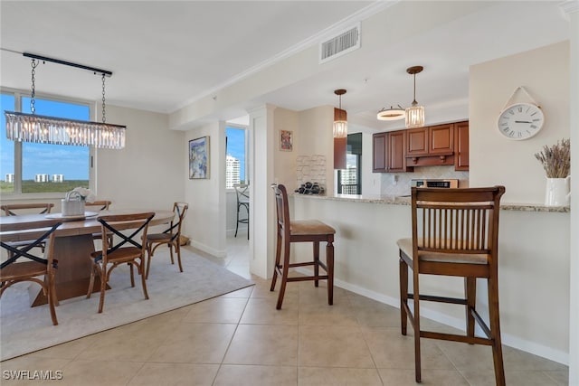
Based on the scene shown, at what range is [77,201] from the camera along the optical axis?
284 cm

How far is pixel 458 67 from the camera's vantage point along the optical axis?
89.2 inches

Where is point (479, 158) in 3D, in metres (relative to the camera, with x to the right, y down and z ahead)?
(1.59, -0.29, 2.20)

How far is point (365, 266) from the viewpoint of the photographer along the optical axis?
268 centimetres

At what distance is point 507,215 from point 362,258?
4.15 ft

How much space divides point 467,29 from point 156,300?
332 cm

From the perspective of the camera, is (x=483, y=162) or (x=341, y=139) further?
(x=341, y=139)

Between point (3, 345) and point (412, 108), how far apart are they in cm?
384

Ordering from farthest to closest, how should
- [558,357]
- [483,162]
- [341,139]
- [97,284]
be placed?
[341,139] → [97,284] → [483,162] → [558,357]

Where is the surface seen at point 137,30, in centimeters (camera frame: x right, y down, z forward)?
(-127, -137, 221)

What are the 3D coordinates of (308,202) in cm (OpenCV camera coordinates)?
(23, 12, 325)

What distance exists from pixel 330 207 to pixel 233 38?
1.92m

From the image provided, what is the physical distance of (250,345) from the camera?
73.4 inches

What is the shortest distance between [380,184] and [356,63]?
3668 mm

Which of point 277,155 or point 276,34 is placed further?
point 277,155

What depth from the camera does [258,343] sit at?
6.22 ft

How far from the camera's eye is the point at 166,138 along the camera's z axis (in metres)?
4.80

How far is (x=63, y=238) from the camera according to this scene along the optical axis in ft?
8.72

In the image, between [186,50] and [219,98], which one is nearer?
[186,50]

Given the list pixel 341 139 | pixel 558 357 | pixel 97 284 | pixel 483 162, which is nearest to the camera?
pixel 558 357

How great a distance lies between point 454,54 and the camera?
202 cm

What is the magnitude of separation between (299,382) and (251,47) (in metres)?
2.67

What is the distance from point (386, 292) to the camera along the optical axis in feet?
8.23
